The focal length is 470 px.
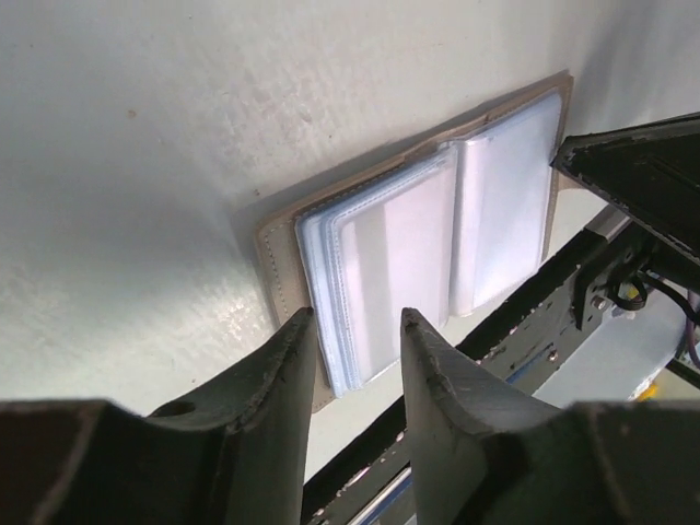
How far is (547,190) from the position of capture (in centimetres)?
22.5

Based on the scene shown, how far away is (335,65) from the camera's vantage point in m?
0.133

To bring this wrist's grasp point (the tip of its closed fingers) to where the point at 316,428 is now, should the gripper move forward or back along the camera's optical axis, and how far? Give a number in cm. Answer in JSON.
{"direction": "forward", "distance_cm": 7.4}

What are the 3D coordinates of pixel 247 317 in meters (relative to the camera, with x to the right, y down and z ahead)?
(-0.035, 0.019, 0.162)

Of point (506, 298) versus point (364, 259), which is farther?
point (506, 298)

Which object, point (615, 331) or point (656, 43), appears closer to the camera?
point (656, 43)

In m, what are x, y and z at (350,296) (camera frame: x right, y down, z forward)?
(0.000, 0.013, 0.174)

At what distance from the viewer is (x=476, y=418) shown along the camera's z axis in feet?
0.210

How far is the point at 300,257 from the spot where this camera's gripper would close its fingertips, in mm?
29

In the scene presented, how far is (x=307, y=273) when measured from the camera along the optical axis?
0.525ft

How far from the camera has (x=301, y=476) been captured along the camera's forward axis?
0.111 m

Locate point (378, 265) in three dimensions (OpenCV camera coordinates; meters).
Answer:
(0.011, 0.001, 0.174)

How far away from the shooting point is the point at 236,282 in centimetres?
15.1

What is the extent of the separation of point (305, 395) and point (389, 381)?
132mm

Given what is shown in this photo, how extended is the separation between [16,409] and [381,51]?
13.4 centimetres

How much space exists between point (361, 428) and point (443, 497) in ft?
0.616

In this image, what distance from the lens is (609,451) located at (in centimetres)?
3.1

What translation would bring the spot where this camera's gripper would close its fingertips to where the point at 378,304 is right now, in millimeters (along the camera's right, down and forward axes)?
(9, -2, 37)

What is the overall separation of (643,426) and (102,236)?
122mm

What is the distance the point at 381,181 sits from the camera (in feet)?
0.516

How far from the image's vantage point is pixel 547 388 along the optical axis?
0.418m

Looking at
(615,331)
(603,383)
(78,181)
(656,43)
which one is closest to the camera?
(78,181)

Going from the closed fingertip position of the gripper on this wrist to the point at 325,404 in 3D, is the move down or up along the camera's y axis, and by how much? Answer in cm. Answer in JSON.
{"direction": "down", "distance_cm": 4.5}

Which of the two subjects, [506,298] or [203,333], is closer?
[203,333]

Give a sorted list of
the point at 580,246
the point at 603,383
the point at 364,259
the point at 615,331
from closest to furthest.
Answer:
the point at 364,259 → the point at 580,246 → the point at 615,331 → the point at 603,383

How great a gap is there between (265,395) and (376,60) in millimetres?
105

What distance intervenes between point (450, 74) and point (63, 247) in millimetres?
129
